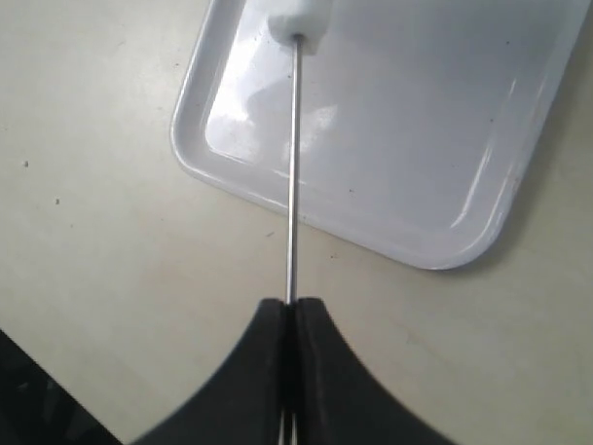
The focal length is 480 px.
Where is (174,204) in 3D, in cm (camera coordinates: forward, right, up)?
(30.1, -7.6, 1.1)

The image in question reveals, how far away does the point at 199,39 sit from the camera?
0.292 m

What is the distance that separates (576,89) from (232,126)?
17.7 centimetres

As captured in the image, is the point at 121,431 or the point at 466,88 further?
the point at 121,431

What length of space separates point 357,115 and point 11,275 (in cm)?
28.8

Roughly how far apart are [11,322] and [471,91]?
35.0 cm

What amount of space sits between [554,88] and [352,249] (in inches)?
4.61

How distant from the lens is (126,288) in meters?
0.314

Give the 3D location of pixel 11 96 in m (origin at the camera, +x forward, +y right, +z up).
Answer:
(0.379, -0.226, 0.100)

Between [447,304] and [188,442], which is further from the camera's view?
[447,304]

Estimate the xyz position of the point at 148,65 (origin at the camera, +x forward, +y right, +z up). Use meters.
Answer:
(0.318, -0.099, 0.105)

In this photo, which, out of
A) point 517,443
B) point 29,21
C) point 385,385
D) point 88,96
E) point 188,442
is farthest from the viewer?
point 29,21

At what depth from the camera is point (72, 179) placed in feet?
1.122

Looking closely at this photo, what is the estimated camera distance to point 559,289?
0.682ft

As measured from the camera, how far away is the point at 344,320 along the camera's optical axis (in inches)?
9.78

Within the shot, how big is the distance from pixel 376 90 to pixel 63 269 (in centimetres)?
24.7

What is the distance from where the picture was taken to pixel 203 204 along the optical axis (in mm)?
291

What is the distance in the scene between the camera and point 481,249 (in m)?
0.215

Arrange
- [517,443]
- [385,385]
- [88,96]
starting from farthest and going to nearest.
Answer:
[88,96], [385,385], [517,443]

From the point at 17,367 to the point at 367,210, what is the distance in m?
0.306

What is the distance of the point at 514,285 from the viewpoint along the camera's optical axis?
21.5 cm

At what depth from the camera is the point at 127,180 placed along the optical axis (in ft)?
1.049

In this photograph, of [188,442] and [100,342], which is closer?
[188,442]
